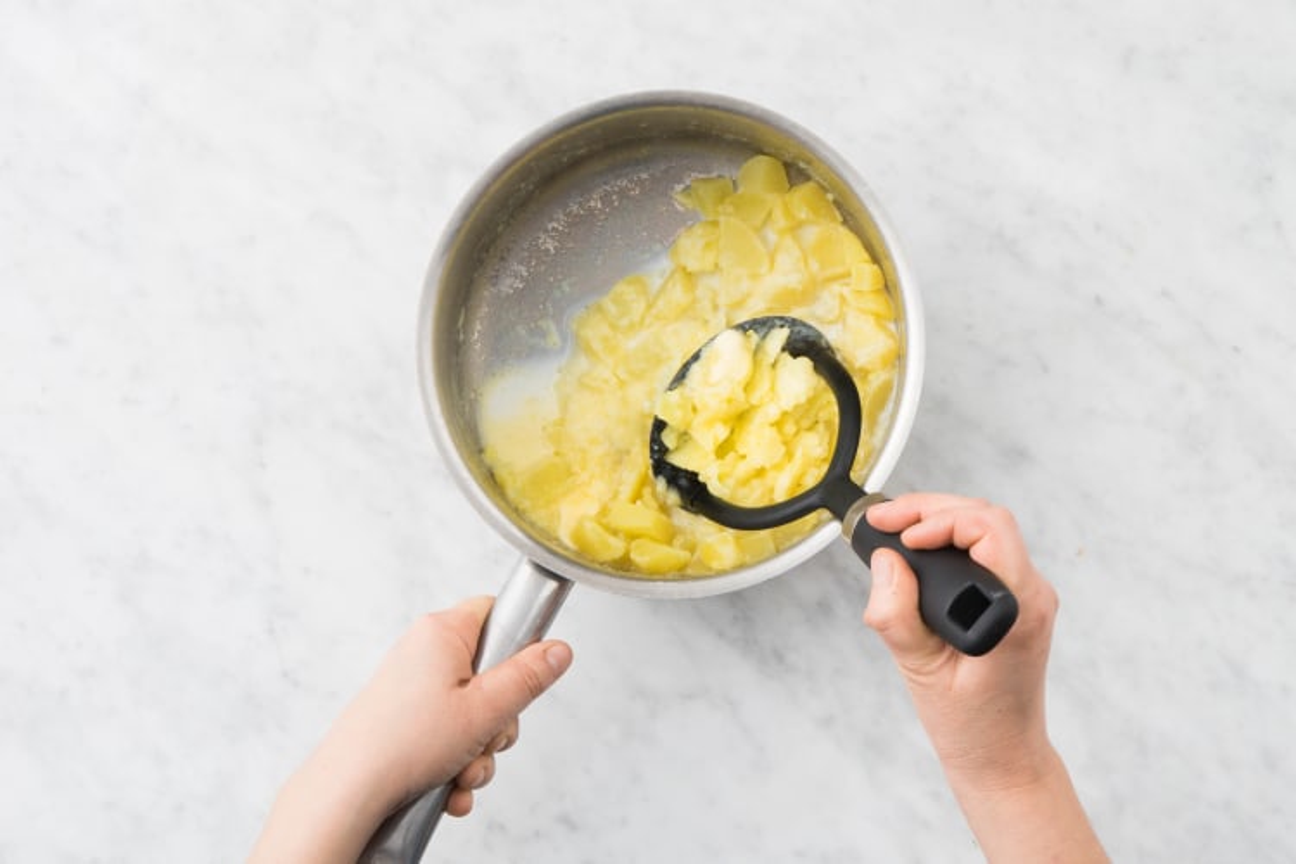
What's the camera depth reading for the black rubber handle at (x=949, y=591)? -> 68.9 centimeters
How distant is pixel (x=598, y=498) from the black rubber handle at (x=949, y=591)? -> 22.2 centimeters
Please compute the straight-line distance between pixel (x=368, y=641) and pixel (x=47, y=88). -> 34.7 centimeters
camera to pixel (x=598, y=498) distance pls -> 85.7 centimeters
